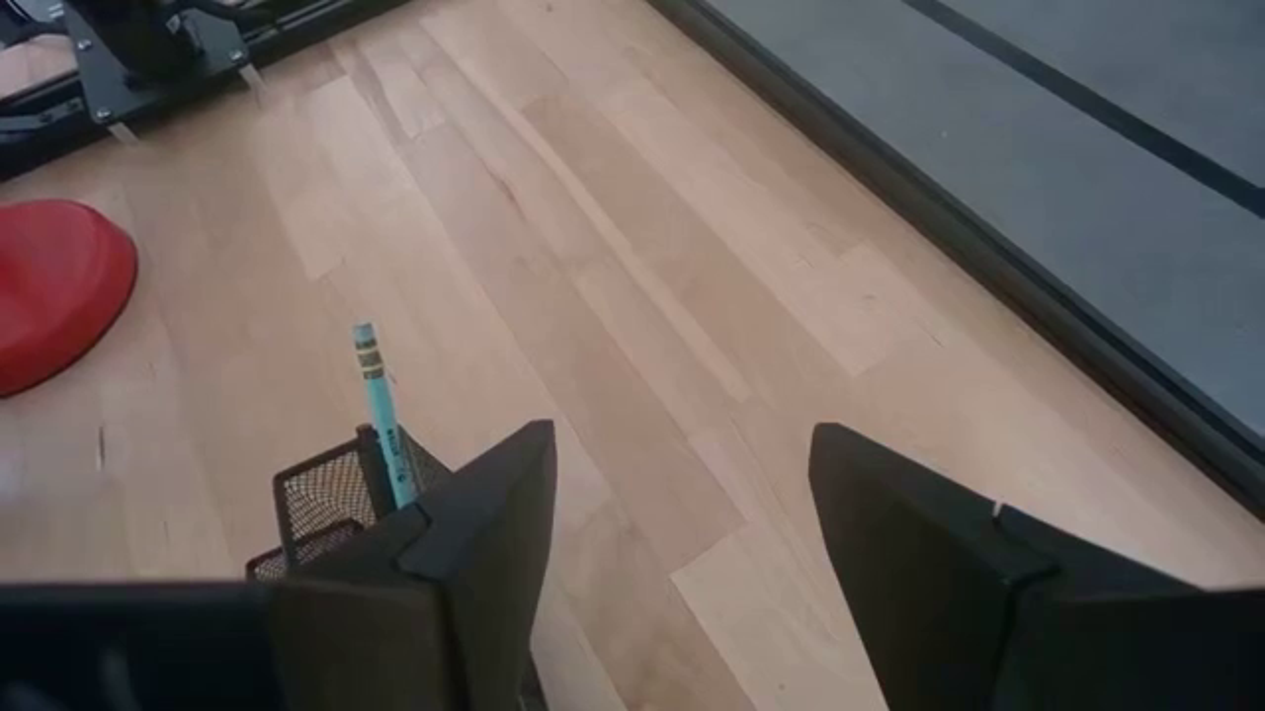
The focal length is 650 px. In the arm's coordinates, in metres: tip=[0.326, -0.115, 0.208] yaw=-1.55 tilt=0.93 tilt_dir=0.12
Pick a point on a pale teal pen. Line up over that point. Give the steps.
Pale teal pen: at (372, 403)
Going straight down, the gripper lands at: (712, 651)
Error right in the image ≈ -0.121 m
Error up in the image ≈ 0.072 m
Image right, in the arm's axes = (cos(yaw), sin(yaw)) = (cos(-1.55), sin(-1.55)) = (0.021, -1.000)
Image up, in the arm's axes = (-sin(yaw), cos(yaw)) = (1.000, 0.021)
Move = error right × image right + error up × image up = -0.121 × (0.021, -1.000) + 0.072 × (1.000, 0.021) = (0.069, 0.123) m
New position = tip + move = (0.326, -0.115) + (0.069, 0.123) = (0.395, 0.008) m
Distance to move = √(0.069² + 0.123²) = 0.141 m
Lined up to begin with (within 0.02 m)? 0.141 ≥ 0.02, so no
